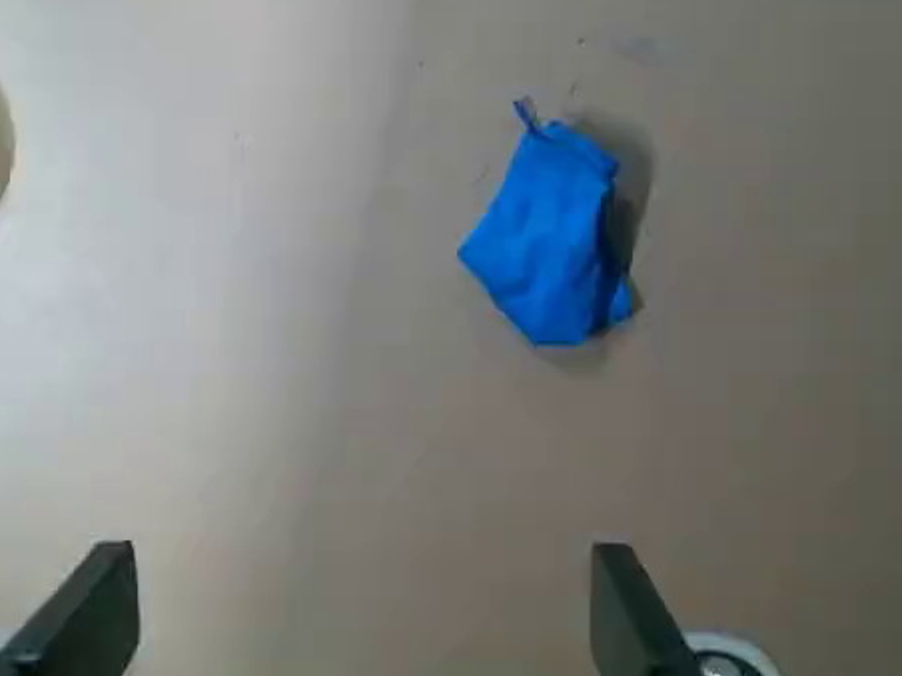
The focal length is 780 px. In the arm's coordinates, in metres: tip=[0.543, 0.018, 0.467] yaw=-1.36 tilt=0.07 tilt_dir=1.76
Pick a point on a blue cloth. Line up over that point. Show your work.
Blue cloth: at (539, 252)
Going straight down, the gripper lands at: (442, 282)
Gap right in the image ≈ 0.074 m
Gap up in the image ≈ 0.025 m
Image right, in the arm's axes = (cos(yaw), sin(yaw)) = (cos(-1.36), sin(-1.36)) = (0.209, -0.978)
Image up, in the arm's axes = (-sin(yaw), cos(yaw)) = (0.978, 0.209)
Move = gap right · image right + gap up · image up = 0.074 · (0.209, -0.978) + 0.025 · (0.978, 0.209) = (0.040, -0.067) m
Goal = tip + move = (0.543, 0.018) + (0.040, -0.067) = (0.583, -0.049) m
Length of the move = √(0.040² + (-0.067)²) = 0.078 m
Lined up already (within 0.02 m)? 0.078 ≥ 0.02, so no
